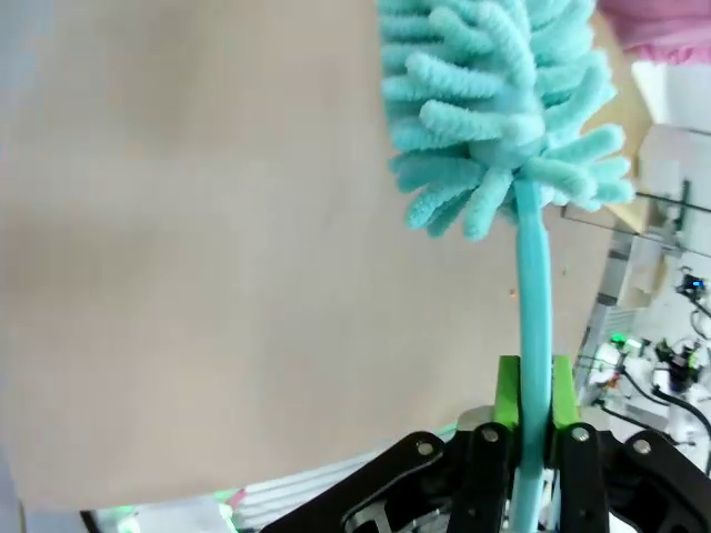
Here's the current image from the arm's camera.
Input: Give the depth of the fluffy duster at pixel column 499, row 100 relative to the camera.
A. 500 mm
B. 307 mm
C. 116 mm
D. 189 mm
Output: C
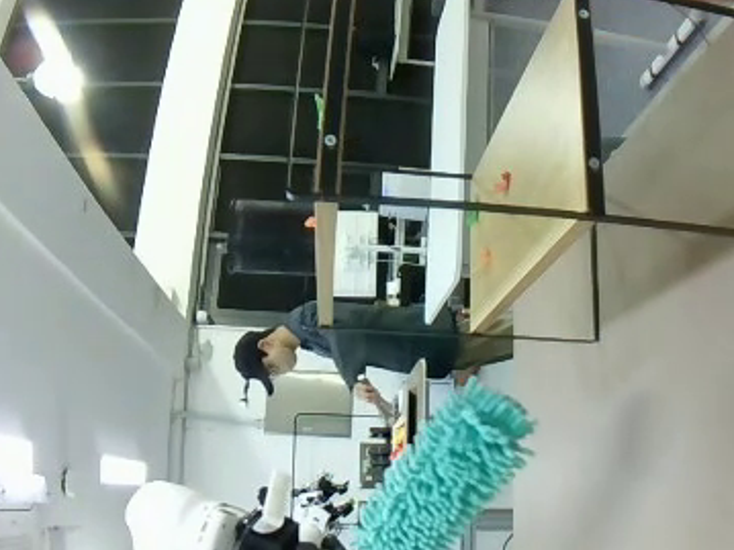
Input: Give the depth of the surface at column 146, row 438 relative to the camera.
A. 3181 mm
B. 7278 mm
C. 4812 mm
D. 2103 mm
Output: C
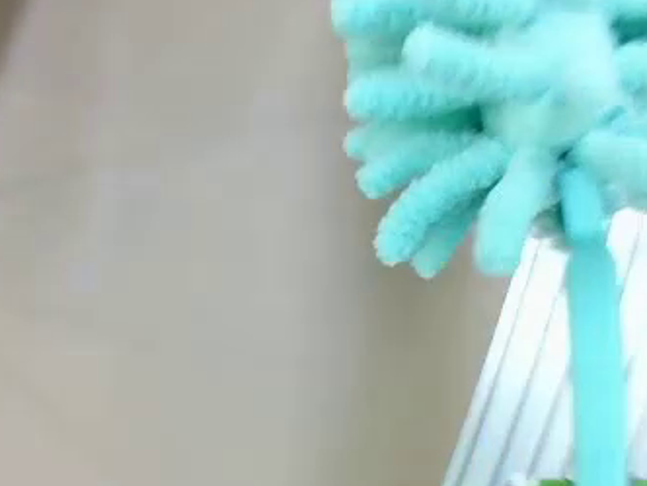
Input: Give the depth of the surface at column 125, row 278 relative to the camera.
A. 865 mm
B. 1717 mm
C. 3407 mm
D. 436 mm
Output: D
